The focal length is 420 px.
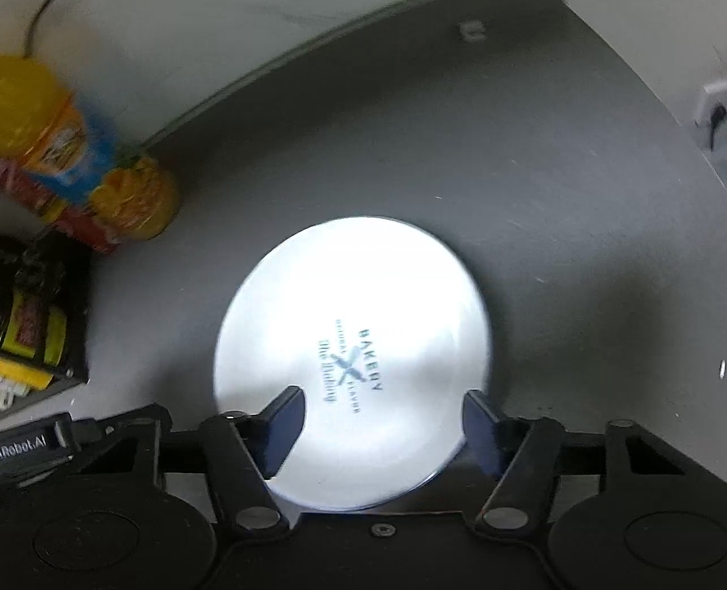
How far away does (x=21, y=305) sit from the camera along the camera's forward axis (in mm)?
311

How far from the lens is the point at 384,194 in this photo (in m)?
0.253

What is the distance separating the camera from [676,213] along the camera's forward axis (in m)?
0.193

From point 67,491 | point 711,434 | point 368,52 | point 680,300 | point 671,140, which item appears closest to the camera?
point 67,491

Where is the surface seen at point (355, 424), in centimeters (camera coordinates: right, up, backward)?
(-0.4, -6.6, -20.8)

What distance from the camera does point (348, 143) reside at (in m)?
0.278

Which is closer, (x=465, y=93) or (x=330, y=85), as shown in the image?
(x=465, y=93)

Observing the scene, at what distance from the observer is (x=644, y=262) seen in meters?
0.192

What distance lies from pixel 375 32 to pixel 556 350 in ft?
0.943

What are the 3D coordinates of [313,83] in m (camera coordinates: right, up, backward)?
(-0.042, 0.173, -0.313)

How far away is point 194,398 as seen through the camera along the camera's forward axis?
0.911 feet

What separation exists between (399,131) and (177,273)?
0.210 m

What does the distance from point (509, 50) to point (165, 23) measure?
11.06 inches

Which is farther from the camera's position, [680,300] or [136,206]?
[136,206]

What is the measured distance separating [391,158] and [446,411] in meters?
0.158

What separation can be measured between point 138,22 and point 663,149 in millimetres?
408

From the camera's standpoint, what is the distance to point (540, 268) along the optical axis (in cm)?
21.0

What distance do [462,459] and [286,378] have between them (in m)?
0.103

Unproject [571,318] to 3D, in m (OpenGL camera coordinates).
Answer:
(0.106, -0.012, -0.197)

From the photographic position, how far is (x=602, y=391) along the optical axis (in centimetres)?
18.1

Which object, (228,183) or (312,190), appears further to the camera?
(228,183)

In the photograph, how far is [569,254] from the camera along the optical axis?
207 mm

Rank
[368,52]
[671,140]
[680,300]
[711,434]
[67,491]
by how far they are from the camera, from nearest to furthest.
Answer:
[67,491] < [711,434] < [680,300] < [671,140] < [368,52]
